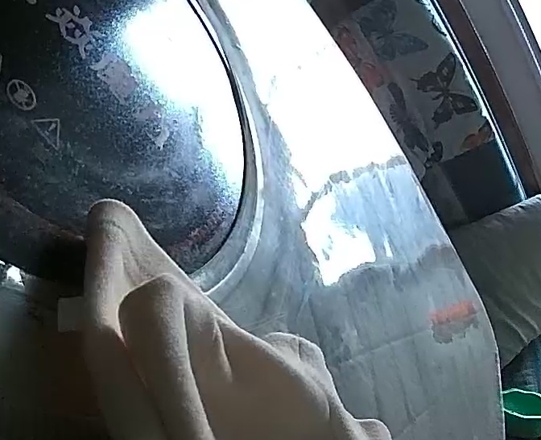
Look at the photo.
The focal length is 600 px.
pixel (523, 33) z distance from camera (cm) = 250.7
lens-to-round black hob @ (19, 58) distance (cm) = 19.0
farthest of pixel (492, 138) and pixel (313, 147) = pixel (492, 138)
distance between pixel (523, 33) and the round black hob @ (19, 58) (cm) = 276.7
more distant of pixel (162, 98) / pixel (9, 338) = pixel (162, 98)
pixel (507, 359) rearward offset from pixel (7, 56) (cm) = 203.7
